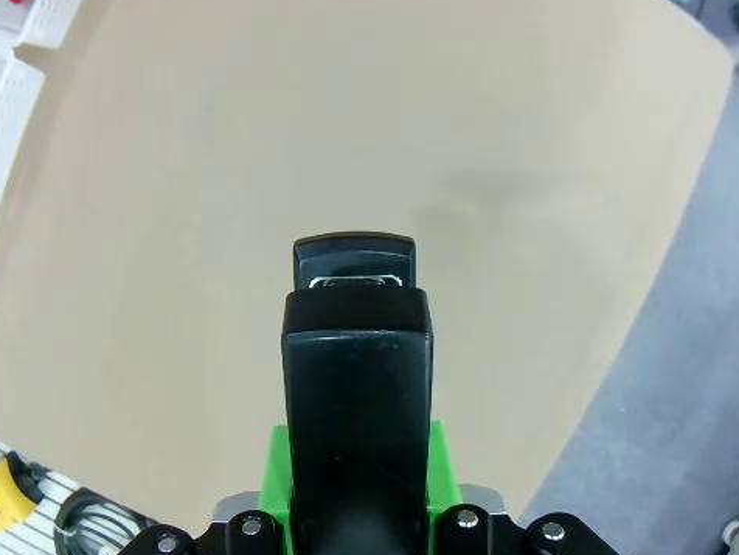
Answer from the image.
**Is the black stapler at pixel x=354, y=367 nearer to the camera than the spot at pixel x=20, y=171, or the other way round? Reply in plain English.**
The black stapler at pixel x=354, y=367 sits closer.

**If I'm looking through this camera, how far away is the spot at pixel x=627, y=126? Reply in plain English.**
That's 410 millimetres.

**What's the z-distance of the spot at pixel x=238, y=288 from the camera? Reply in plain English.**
Estimated at 411 millimetres.

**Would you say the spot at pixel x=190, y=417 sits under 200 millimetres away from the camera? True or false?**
False.

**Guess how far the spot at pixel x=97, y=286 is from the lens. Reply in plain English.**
402 millimetres or so.

